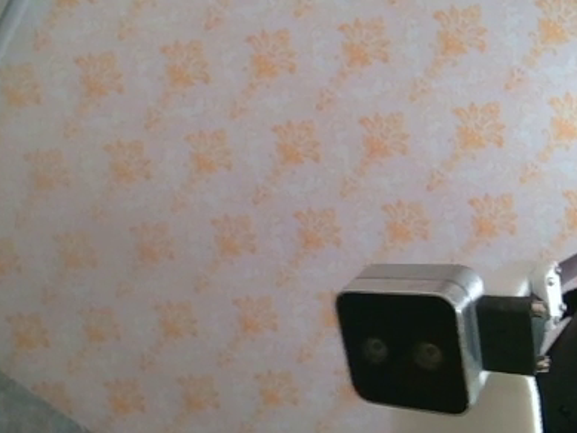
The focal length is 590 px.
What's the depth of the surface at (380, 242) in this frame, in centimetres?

About 62.9 centimetres.

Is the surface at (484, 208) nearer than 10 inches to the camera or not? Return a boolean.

false

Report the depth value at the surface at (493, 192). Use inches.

The camera is 23.8 inches from the surface at (493, 192).

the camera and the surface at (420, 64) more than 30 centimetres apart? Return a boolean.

true

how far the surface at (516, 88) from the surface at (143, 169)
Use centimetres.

Approximately 40.0 centimetres.

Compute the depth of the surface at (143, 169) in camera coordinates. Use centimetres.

Roughly 65.3 centimetres.

